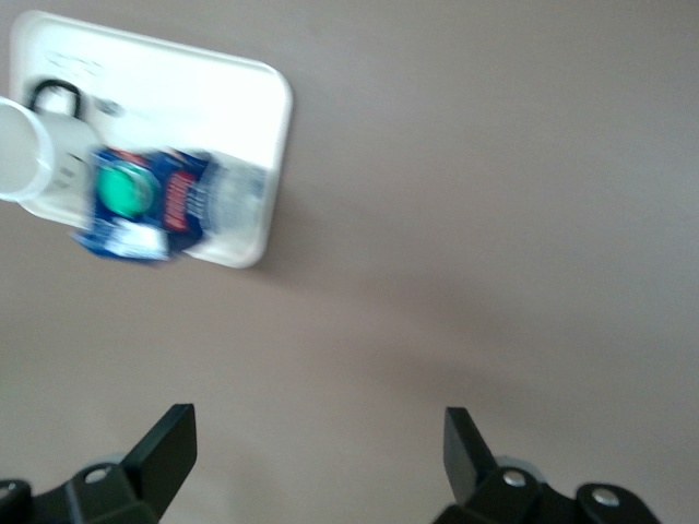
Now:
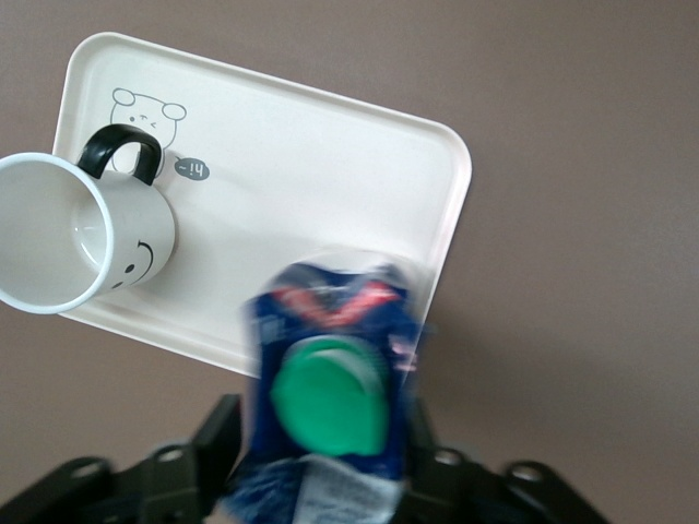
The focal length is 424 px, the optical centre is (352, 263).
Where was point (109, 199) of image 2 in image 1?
[46, 126]
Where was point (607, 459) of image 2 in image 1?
[406, 294]
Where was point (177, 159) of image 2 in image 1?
[97, 101]
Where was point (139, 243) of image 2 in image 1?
[74, 157]
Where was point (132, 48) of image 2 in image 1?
[59, 23]
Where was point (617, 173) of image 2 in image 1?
[392, 91]
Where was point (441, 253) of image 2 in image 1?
[278, 156]
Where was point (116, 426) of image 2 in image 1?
[83, 292]
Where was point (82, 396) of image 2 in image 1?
[58, 273]
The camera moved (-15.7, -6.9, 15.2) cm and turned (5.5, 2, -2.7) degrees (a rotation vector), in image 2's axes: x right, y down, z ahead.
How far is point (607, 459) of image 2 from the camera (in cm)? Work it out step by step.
Same point in image 1: (406, 294)
Lens distortion: small
Corrected for the turn = (406, 294) rotated by (-5.5, -2, 2.7) degrees = (389, 337)
Parallax in x = 389 - 607 = -218 px
Pixels from centre = 389 - 352 = 37 px
Depth = (focal length × move right - pixels from centre × move ahead) / parallax = (424 × (-15.7) - 37 × 15.2) / (-218) = (-6656.8 - 562.4) / (-218) = -7219.2 / (-218) = 33.1 cm
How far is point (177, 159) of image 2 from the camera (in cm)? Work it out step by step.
Same point in image 1: (97, 101)
Lens distortion: small
Corrected for the turn = (97, 101) rotated by (-5.5, -2, 2.7) degrees = (92, 131)
Parallax in x = 92 - 177 = -85 px
Pixels from centre = 92 - 352 = -260 px
Depth = (focal length × move right - pixels from centre × move ahead) / parallax = (424 × (-15.7) - (-260) × 15.2) / (-85) = (-6656.8 - (-3952)) / (-85) = -2704.8 / (-85) = 31.8 cm
